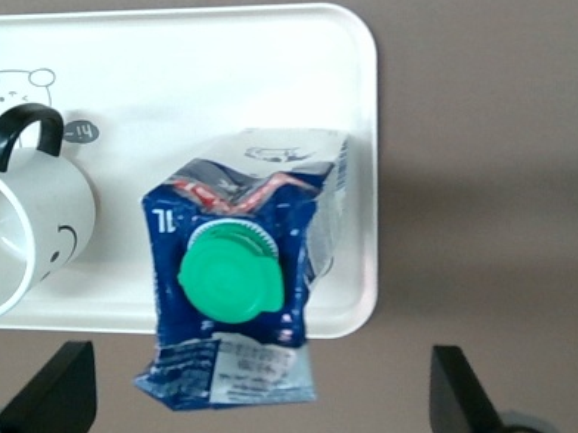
From the jaws, how far left or right is the tray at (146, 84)? Tell me briefly.
Answer:
For the tray: 9.4 centimeters left.
Find the gripper displacement, left-right and up-down in the camera view, that aligns it with the green cap. Tell me briefly.
Answer:
Move the gripper 1.2 centimeters left and 2.0 centimeters up.
How far does the TCP still need to travel forward to reach the level of the tray? Tell me briefly.
Answer:
The tray is 23.0 centimeters ahead.
Up or down in my own frame, to aim at the tray? Tell me briefly.
Answer:
Up.
